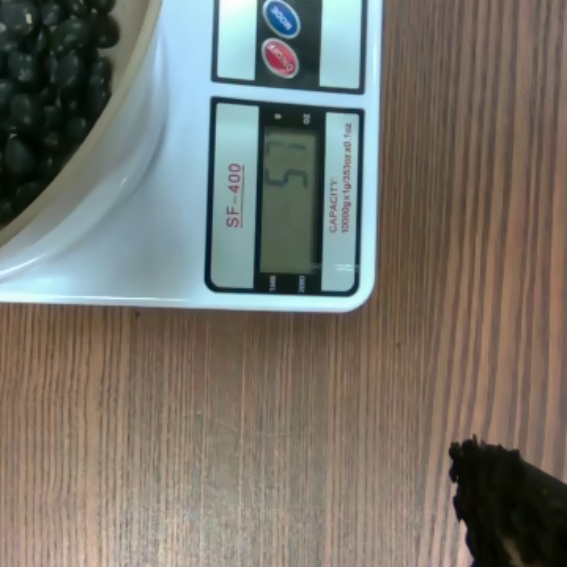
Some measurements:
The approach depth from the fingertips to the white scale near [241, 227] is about 3.9 inches.
